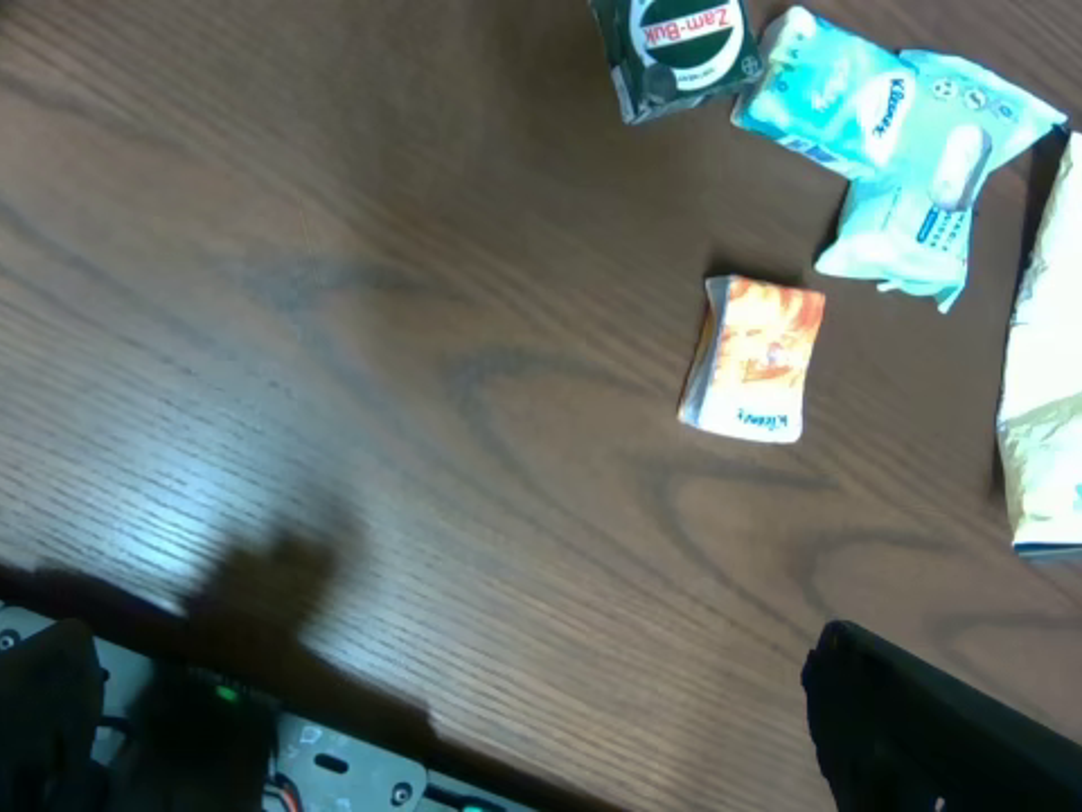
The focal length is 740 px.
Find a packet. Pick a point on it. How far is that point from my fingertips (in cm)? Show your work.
Where the fingertips would meet: at (439, 667), depth ≈ 9.5 cm
Packet: at (974, 122), depth ≈ 34.9 cm
Forward = object depth − fingertip depth = 34.9 − 9.5 = 25.4 cm
Right of the fingertips ≈ 25.5 cm
Down from the fingertips ≈ -17.1 cm
Distance = √(forward² + right² + down²) = √(25.4² + 25.5² + (-17.1)²) = 39.8 cm
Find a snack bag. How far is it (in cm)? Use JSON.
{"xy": [1080, 413], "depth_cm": 39.2}
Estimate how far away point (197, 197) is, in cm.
32.3
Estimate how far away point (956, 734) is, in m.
0.068
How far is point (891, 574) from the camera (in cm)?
39.6
